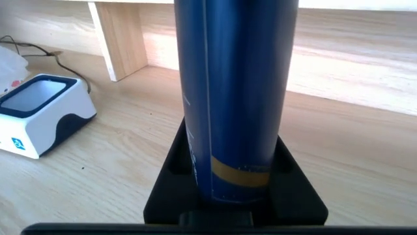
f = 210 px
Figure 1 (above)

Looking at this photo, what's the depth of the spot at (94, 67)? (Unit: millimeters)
Roughly 530 millimeters.
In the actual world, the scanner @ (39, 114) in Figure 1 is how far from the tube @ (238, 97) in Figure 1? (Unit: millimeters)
My estimate is 305 millimeters.
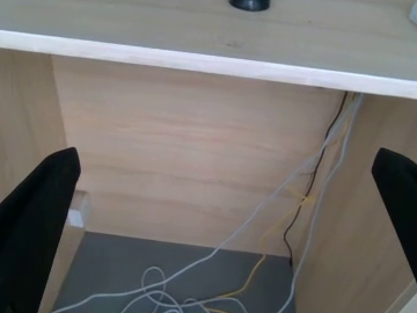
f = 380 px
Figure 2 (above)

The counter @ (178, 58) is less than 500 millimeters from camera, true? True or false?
true
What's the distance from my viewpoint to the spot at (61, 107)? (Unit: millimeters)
Roughly 952 millimeters.
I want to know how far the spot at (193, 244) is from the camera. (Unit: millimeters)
Depth: 1276 millimeters.
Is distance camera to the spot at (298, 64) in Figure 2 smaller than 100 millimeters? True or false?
false
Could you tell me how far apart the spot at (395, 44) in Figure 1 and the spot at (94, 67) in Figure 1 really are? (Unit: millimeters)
roughly 587 millimeters
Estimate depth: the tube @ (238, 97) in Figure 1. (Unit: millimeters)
I'd estimate 52 millimeters.
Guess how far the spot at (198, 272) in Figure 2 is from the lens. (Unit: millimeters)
About 1206 millimeters.
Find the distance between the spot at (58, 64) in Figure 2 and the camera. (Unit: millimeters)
The depth is 885 millimeters.
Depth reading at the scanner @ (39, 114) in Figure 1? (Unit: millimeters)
Close to 266 millimeters.
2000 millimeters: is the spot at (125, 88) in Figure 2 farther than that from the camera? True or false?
false
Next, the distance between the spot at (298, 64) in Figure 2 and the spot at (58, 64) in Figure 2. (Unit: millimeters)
My estimate is 703 millimeters.
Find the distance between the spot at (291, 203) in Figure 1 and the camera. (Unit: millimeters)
68 millimeters from the camera.
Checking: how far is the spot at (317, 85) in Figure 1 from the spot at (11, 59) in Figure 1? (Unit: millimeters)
About 612 millimeters.
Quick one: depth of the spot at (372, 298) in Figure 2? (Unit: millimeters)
694 millimeters.
